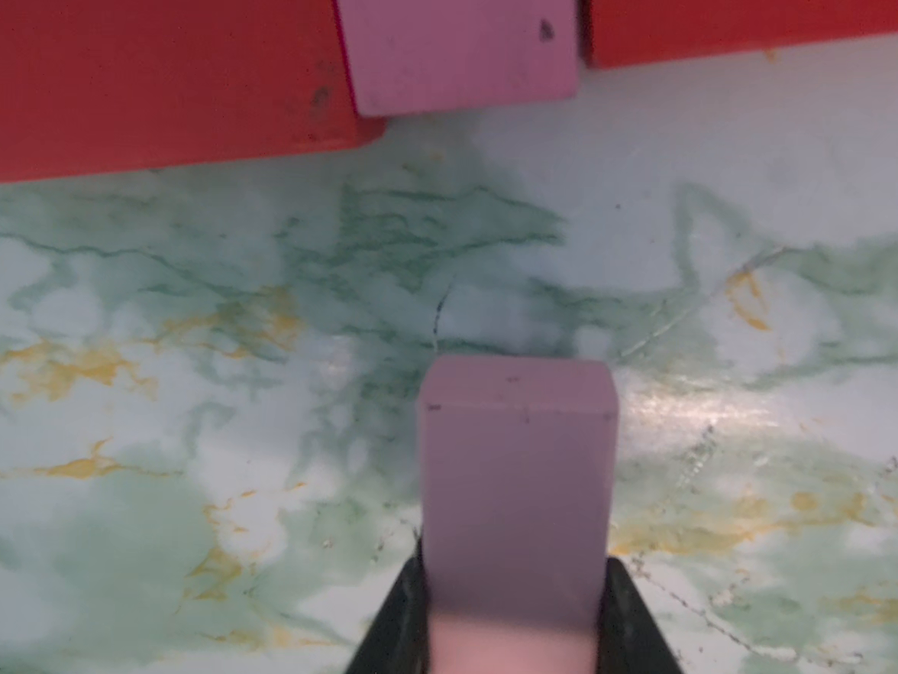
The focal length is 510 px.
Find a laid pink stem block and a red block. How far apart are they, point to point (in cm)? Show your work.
Laid pink stem block: pixel (518, 419), depth ≈ 7.4 cm
Red block: pixel (101, 30), depth ≈ 6.5 cm
Gap in the image plane ≈ 7.2 cm
Depth gap = 7.4 − 6.5 = 0.9 cm
Straight-line distance = √(gap in the image plane² + depth gap²) = √(7.2² + 0.9²) = 7.3 cm
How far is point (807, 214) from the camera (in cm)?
8.5
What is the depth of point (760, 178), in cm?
8.3
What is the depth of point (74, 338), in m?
0.097
